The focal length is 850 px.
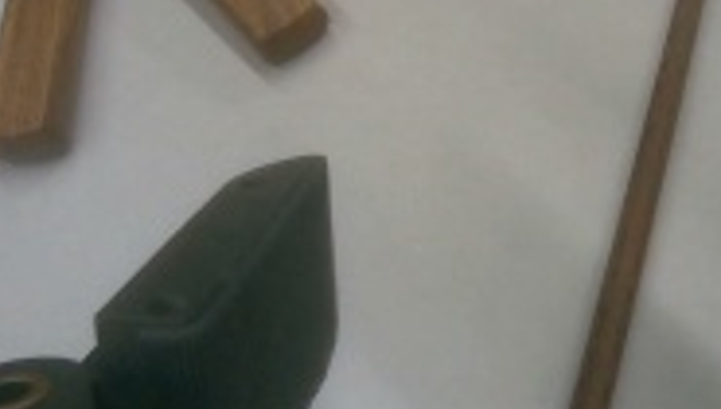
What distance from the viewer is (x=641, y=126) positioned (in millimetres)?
156

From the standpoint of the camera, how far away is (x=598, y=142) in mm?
157

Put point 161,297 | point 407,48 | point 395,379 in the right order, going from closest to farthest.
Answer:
point 161,297 → point 395,379 → point 407,48

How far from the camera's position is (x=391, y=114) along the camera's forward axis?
171mm

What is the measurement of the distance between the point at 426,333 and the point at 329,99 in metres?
0.054

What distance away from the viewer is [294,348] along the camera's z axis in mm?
89

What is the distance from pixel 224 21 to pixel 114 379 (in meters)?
0.133

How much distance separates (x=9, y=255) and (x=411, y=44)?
0.087 meters

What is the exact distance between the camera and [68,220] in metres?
0.178

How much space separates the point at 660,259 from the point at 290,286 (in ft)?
0.270

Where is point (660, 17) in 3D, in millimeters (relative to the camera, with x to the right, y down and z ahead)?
(62, -39, 165)

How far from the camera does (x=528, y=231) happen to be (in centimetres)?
15.3

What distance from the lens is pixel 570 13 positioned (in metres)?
0.171

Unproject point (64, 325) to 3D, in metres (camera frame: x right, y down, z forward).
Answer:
(-0.052, 0.021, 0.168)

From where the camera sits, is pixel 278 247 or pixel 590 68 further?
pixel 590 68

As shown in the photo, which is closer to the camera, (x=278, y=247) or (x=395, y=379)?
(x=278, y=247)

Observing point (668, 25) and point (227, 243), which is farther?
point (668, 25)

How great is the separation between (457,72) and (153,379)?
0.378ft

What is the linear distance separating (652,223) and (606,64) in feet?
0.118

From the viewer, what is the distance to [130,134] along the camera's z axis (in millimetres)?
183

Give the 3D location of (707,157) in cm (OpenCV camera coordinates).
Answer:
(6.5, -0.9, 15.0)

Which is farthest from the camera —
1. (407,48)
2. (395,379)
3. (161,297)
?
(407,48)

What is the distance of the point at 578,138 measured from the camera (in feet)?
0.519
